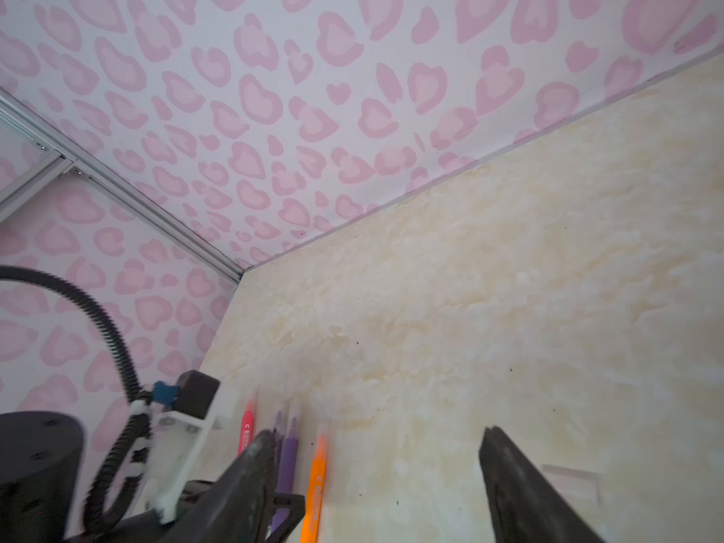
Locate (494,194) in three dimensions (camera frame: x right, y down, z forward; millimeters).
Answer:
(182, -98, 408)

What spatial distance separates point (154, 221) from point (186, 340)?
10.47 inches

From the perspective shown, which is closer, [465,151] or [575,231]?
[575,231]

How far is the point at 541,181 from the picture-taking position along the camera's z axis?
0.37m

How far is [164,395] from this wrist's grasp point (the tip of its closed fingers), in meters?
0.21

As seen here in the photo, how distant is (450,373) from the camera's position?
1.015ft

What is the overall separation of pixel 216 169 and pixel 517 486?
2.227 feet

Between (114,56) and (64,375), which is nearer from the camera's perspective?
(114,56)

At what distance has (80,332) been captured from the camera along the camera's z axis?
59.5 centimetres

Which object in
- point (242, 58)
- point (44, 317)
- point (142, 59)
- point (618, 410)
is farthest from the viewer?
point (44, 317)

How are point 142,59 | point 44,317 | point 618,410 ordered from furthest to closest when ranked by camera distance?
point 44,317 → point 142,59 → point 618,410

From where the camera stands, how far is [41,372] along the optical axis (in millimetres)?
546

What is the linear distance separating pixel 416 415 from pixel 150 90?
2.033 ft

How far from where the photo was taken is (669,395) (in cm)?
20.1

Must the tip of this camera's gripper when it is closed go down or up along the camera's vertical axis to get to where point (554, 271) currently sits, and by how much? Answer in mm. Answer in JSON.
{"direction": "up", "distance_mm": 51}

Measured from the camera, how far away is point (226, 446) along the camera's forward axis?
1.519 ft

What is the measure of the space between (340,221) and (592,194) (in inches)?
17.70

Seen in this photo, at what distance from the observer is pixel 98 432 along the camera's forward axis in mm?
581

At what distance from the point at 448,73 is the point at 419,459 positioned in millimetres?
450

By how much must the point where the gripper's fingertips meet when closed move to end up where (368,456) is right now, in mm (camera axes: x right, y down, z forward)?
(3, 129, 220)

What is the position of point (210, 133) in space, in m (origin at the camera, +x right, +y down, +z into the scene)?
(-0.270, -0.231, 0.560)

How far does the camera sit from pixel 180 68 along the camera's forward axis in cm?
48.7

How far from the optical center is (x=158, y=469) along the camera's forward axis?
8.85 inches

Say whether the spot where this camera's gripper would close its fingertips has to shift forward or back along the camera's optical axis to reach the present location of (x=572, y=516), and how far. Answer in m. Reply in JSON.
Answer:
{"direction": "back", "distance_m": 0.035}

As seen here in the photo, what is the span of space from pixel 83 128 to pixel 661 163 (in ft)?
2.94

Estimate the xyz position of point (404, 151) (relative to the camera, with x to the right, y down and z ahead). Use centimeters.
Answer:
(7.4, -19.1, 51.4)

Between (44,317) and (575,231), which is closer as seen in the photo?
(575,231)
